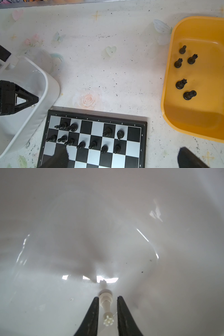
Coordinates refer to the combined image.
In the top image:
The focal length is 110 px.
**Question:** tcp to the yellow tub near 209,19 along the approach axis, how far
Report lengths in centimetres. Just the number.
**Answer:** 23.0

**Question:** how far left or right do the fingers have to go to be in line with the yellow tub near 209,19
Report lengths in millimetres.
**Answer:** right by 199

